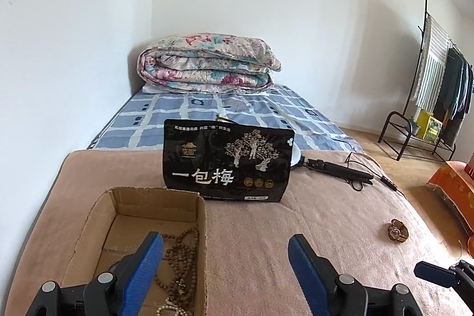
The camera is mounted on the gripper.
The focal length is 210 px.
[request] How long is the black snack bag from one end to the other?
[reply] Estimated 23.6 centimetres.
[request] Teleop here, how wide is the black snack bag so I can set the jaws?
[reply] Somewhere near 14.6 centimetres.
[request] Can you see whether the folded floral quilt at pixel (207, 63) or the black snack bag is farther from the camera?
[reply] The folded floral quilt is the farther one.
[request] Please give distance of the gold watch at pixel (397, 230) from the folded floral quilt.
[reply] Around 103.6 centimetres.
